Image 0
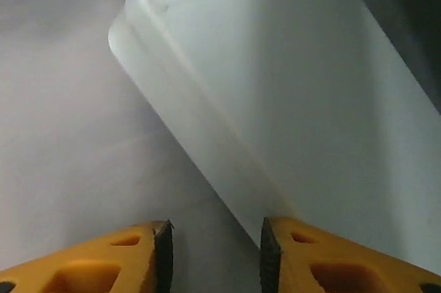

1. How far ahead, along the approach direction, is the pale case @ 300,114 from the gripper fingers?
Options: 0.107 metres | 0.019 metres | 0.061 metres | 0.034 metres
0.019 metres
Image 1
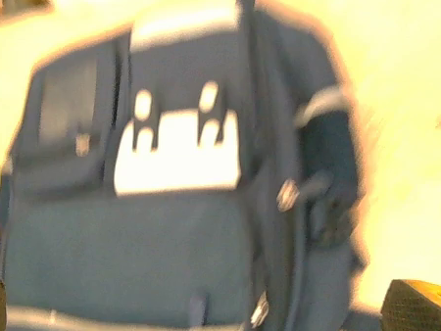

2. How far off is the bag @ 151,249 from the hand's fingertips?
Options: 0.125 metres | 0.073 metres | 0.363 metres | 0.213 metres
0.213 metres
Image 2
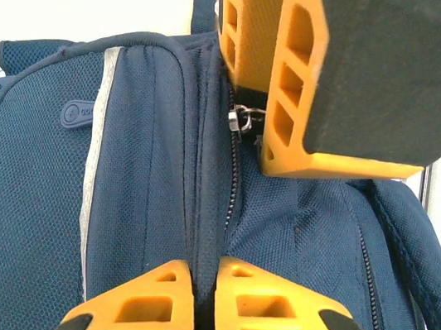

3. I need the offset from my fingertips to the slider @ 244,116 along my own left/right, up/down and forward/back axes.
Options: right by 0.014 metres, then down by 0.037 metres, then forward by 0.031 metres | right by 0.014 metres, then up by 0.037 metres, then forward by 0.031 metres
right by 0.014 metres, then up by 0.037 metres, then forward by 0.031 metres
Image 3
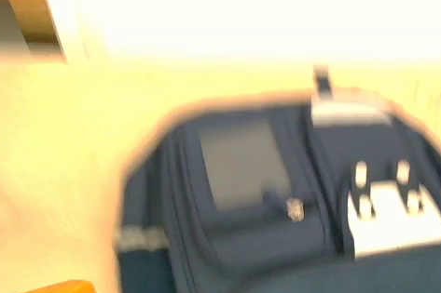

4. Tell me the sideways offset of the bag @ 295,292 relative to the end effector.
right by 0.017 metres
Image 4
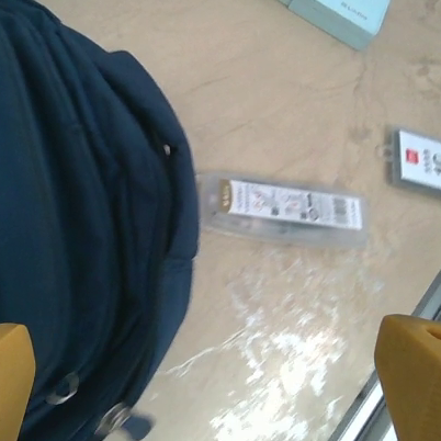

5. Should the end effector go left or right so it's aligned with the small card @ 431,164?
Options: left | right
right
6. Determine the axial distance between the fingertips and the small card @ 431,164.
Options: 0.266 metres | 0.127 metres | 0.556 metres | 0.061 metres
0.266 metres
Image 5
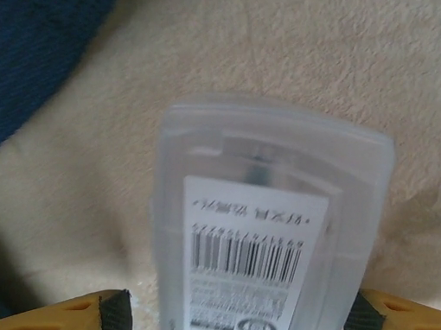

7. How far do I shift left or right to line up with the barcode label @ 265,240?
right by 0.005 metres
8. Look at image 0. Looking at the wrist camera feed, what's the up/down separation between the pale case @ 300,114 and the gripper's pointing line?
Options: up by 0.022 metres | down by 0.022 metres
up by 0.022 metres
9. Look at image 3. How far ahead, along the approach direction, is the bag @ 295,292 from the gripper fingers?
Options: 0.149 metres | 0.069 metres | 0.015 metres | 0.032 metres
0.149 metres
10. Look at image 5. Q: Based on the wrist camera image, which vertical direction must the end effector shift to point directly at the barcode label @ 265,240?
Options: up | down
up
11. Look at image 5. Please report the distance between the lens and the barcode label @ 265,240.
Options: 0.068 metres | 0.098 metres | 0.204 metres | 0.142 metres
0.068 metres
